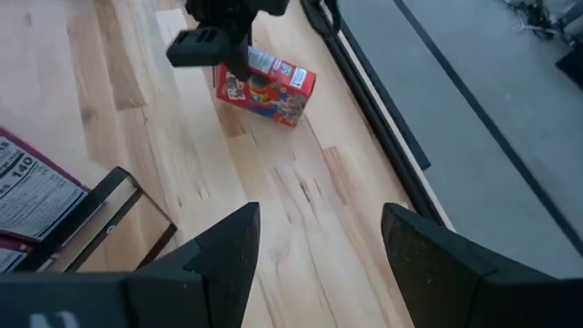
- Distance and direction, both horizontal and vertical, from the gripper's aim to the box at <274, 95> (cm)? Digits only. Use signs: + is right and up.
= (-4, +1)
